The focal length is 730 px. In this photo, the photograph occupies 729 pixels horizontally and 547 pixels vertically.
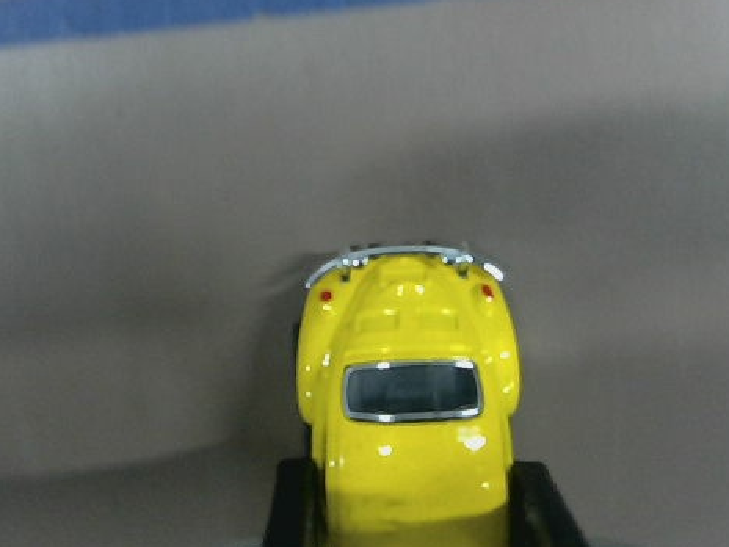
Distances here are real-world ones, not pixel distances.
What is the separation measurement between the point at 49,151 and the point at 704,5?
5.53 inches

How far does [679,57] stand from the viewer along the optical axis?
0.151 meters

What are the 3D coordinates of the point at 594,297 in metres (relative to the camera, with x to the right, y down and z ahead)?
(0.051, 0.005, 0.163)

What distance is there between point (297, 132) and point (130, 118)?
0.035m

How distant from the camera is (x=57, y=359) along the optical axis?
168 millimetres

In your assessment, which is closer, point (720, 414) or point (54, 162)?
point (54, 162)

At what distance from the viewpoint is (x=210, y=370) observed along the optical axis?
17.0 cm

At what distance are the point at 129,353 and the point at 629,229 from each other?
11.6 centimetres

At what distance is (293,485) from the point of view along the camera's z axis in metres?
0.138

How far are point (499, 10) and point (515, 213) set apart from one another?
0.042 meters

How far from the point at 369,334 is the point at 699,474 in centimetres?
9.3

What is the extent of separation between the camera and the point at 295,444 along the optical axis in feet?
0.579

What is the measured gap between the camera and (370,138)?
152mm

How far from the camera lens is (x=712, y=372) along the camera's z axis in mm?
172

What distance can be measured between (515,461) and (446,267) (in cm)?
4.2

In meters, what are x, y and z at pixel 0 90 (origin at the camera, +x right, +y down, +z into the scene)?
(-0.076, -0.038, 0.149)

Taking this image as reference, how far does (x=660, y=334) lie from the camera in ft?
0.549

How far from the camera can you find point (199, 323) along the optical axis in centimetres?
16.7

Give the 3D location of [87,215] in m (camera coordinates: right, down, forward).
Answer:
(-0.060, -0.013, 0.157)
